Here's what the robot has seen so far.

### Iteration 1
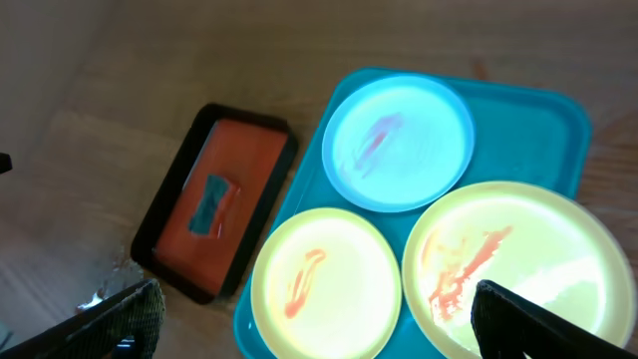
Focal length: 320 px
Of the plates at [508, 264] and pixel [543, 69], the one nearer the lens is the plates at [508, 264].
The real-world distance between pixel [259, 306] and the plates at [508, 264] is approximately 11.3 inches.
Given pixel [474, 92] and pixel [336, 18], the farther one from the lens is pixel [336, 18].
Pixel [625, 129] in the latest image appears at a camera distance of 13.0 inches.
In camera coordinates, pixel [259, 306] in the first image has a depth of 16.0 inches.

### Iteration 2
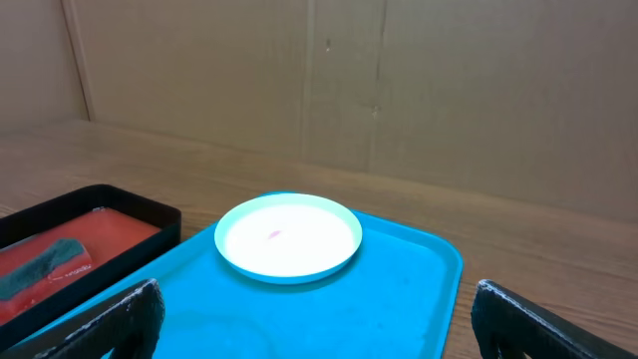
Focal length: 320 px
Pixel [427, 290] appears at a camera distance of 13.7 inches.
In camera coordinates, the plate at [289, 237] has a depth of 16.7 inches.
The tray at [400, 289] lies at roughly 13.7 inches from the camera.

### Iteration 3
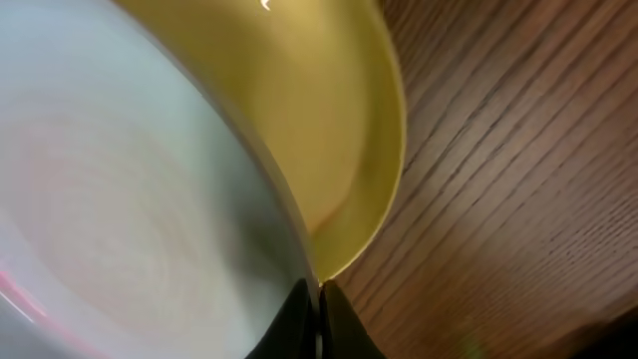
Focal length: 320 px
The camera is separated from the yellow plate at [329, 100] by 5.3 inches.
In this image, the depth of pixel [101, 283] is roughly 5.1 inches.
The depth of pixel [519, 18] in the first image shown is 16.2 inches.
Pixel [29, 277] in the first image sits 24.2 inches from the camera.
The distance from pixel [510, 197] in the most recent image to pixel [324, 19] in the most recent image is 4.7 inches.
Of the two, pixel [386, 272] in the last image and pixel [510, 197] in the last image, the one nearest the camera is pixel [510, 197] in the last image.
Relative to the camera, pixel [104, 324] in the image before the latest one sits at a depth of 2.7 inches.
